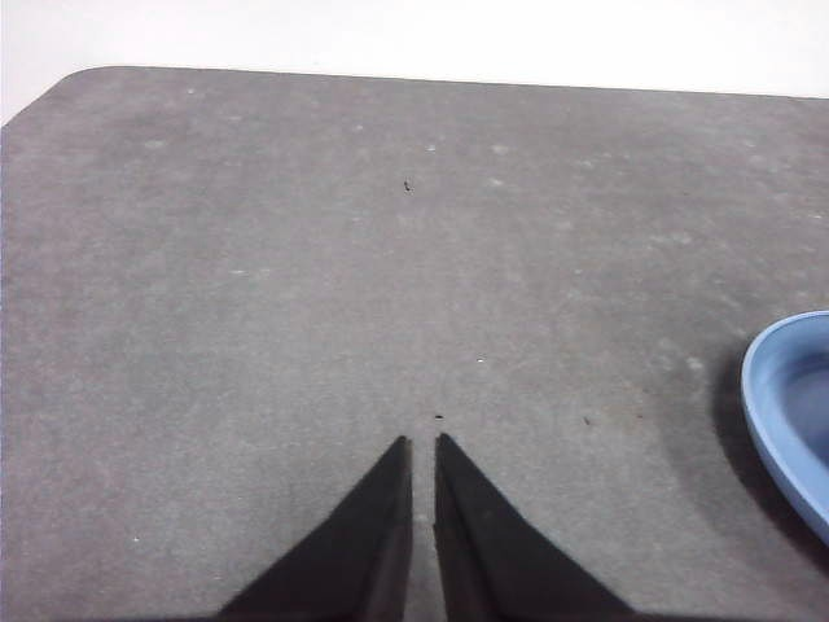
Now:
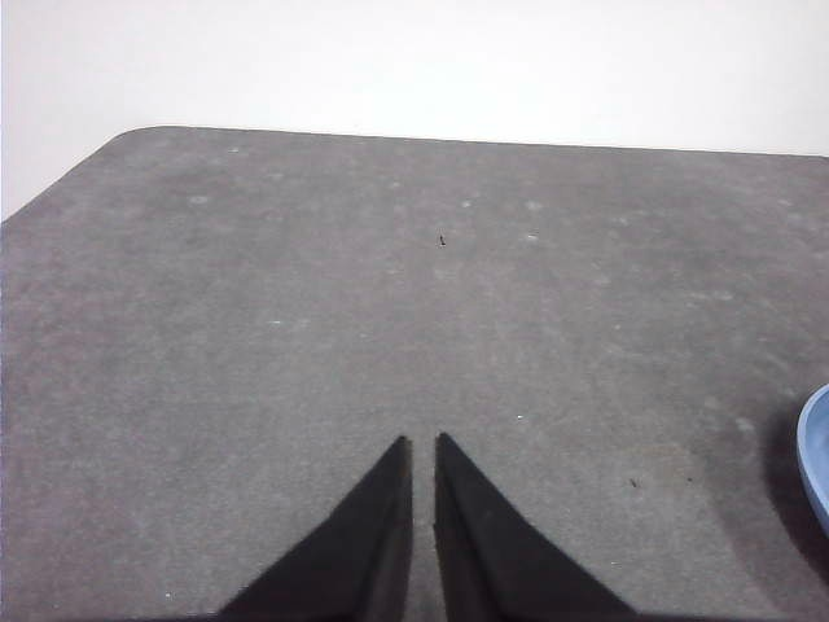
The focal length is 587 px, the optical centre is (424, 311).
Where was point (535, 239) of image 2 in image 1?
[500, 183]
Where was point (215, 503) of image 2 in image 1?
[181, 451]
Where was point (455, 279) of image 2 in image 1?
[419, 225]
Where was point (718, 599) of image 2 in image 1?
[661, 526]
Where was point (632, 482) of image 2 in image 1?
[586, 420]
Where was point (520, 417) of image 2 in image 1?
[480, 361]
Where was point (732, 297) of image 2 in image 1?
[690, 240]
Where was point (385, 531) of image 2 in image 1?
on the gripper
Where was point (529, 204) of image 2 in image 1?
[494, 147]
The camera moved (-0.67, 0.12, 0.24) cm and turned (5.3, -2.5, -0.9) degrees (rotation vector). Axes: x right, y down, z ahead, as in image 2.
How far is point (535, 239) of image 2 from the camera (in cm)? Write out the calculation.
Same point in image 1: (500, 183)
Lens distortion: small
Corrected for the turn = (500, 183) rotated by (-5.3, 2.5, 0.9) degrees = (526, 240)
Disparity in x = 526 − 535 = -9 px, too small to triangulate
Depth ≈ 49.8 cm
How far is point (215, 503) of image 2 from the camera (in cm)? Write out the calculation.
Same point in image 1: (181, 451)
Lens distortion: small
Corrected for the turn = (181, 451) rotated by (-5.3, 2.5, 0.9) degrees = (202, 503)
Disparity in x = 202 − 215 = -13 px
Pixels from centre = 202 − 424 = -222 px
Depth = (focal length × move right − pixels from centre × move ahead) ÷ disparity = (587 × (-0.67) − (-222) × 0.24) ÷ (-13) = (-393.29 − (-53.28)) ÷ (-13) = -340.01 ÷ (-13) = 26.2 cm
